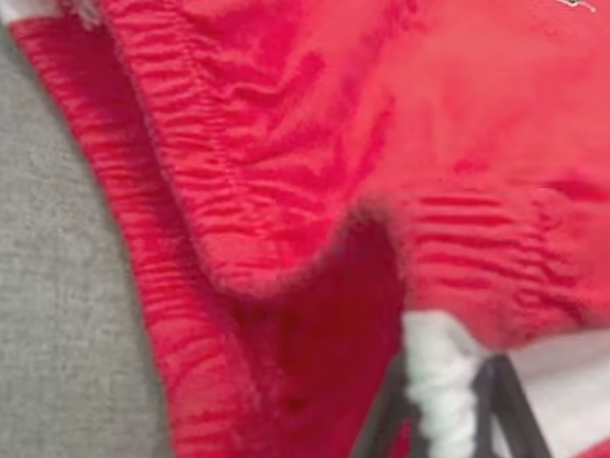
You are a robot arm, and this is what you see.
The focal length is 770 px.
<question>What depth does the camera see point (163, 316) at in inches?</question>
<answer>5.9 inches</answer>
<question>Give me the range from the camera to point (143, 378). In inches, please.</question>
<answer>5.6 inches</answer>
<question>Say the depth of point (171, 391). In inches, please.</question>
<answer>5.6 inches</answer>
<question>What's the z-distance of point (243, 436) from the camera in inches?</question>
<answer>5.5 inches</answer>
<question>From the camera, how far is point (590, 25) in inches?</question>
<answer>9.3 inches</answer>
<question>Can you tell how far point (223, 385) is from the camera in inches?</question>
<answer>5.7 inches</answer>
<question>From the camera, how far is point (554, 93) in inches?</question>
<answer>8.1 inches</answer>
